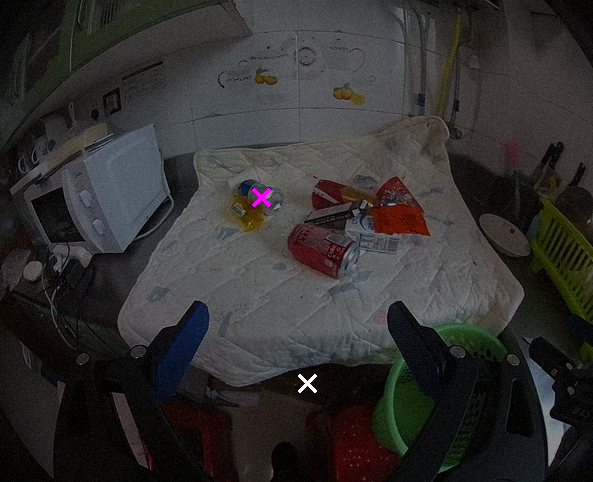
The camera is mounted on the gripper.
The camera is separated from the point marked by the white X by 31.4 inches.
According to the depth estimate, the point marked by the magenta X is 19.4 inches from the camera.
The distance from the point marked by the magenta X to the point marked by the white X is 29.6 inches.
